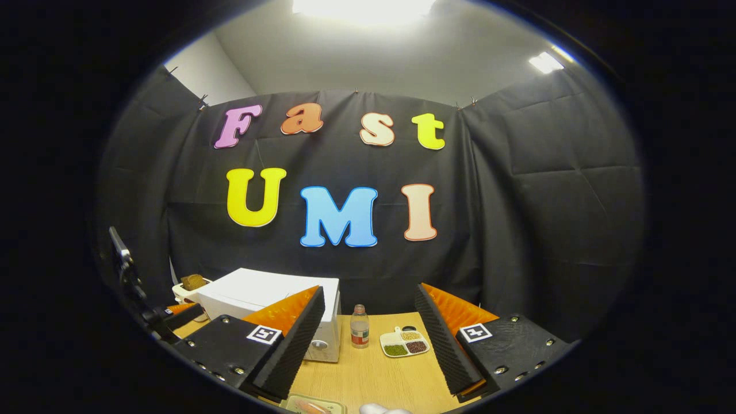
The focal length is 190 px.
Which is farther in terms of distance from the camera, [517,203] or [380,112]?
[380,112]

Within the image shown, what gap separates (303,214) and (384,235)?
1.227ft

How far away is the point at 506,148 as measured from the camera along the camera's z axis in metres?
0.641

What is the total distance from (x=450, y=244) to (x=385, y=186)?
1.462 feet

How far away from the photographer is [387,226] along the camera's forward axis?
0.807m

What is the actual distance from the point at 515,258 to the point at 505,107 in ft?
2.767

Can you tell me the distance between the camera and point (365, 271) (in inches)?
30.43

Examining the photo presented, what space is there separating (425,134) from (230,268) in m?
1.286

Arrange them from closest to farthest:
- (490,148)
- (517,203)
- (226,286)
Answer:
(226,286)
(517,203)
(490,148)

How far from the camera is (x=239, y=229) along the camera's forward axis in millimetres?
712

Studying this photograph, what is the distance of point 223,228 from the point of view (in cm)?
69.2

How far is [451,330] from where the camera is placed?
0.072 meters

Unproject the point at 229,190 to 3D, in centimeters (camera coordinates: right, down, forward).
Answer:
(-68.8, -11.9, 71.0)

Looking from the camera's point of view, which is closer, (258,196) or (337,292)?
(337,292)

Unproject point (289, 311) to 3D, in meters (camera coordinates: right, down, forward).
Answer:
(-0.052, 0.074, 0.096)

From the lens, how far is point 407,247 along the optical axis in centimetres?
80.4

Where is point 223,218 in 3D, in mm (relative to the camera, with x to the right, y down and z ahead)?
(-714, 38, 696)

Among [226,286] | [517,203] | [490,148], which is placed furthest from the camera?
[490,148]

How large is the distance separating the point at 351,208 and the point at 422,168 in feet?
1.354

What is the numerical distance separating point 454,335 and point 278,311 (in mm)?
105

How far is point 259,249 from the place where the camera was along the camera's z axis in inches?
28.49

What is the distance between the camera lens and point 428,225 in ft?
2.704
